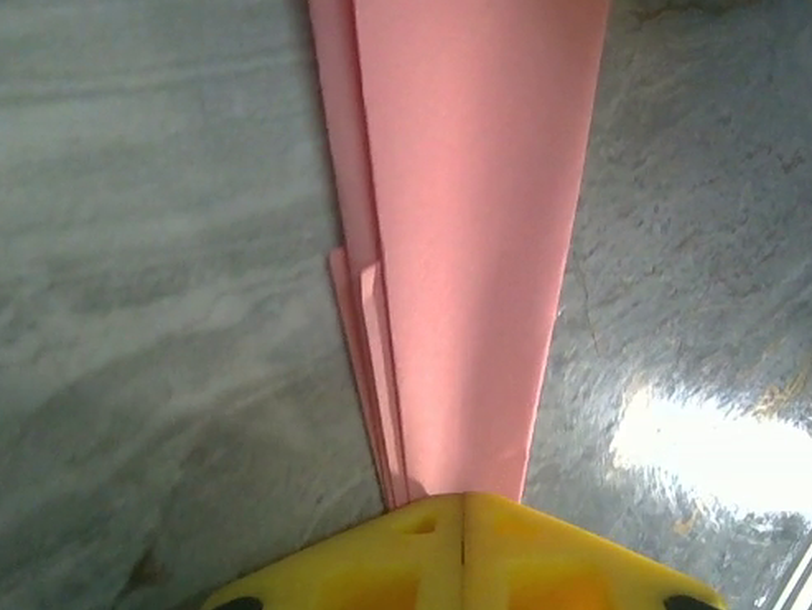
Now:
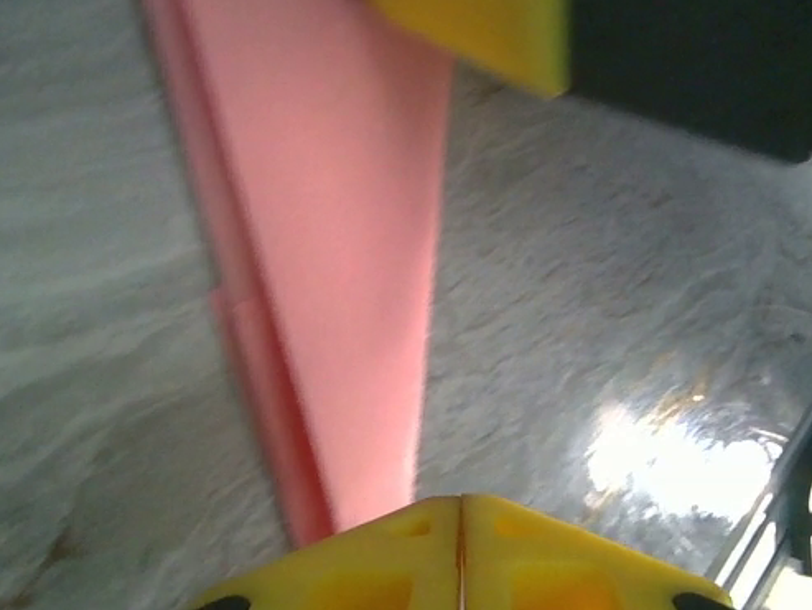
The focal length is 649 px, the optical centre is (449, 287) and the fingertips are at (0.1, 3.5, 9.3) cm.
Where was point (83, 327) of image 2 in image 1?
[178, 287]
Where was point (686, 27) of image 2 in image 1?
out of view
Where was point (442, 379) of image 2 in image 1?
[570, 362]
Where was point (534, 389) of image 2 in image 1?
[655, 376]
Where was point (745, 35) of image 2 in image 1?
out of view
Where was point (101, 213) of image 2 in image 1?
[207, 135]
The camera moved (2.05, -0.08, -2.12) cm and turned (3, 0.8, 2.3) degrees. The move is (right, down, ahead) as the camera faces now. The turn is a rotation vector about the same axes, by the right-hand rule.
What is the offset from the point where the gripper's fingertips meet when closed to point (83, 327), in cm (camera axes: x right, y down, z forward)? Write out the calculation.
Match in image 1: (178, 287)
Lens distortion: small
With the camera's turn undone = (178, 287) rotated by (-3, -0.8, -2.3) degrees = (168, 332)
Parallax in x = 168 - 83 = 85 px
Pixels from centre = 168 - 449 = -281 px
Depth = (focal length × move right - pixels from centre × move ahead) / parallax = (649 × 2.05 - (-281) × (-2.12)) / 85 = (1330.45 - 595.72) / 85 = 734.73 / 85 = 8.6 cm
Right of the camera = (x - centre x) × depth / focal length = (83 - 449) × 8.6 / 649 = -4.8 cm
Down from the camera = (y - centre y) × depth / focal length = (327 - 287) × 8.6 / 649 = 0.5 cm
From the fingertips = (right, down, depth) - fingertips = (-4.8, 0.5, 8.6) - (0.1, 3.5, 9.3) = (-4.9, -3.0, -0.7) cm
Would closing now pinch that exact spot? no
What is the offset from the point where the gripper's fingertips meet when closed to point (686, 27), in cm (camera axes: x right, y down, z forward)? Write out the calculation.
Match in image 1: out of view, so can't triangulate
Estimated depth ≈ 7.6 cm
Right of the camera = (x - centre x) × depth / focal length = (686 - 449) × 7.6 / 649 = 2.8 cm
Down from the camera = (y - centre y) × depth / focal length = (27 - 287) × 7.6 / 649 = -3.0 cm
From the fingertips = (right, down, depth) - fingertips = (2.8, -3.0, 7.6) - (0.1, 3.5, 9.3) = (2.7, -6.5, -1.7) cm
Would closing now pinch that exact spot? no
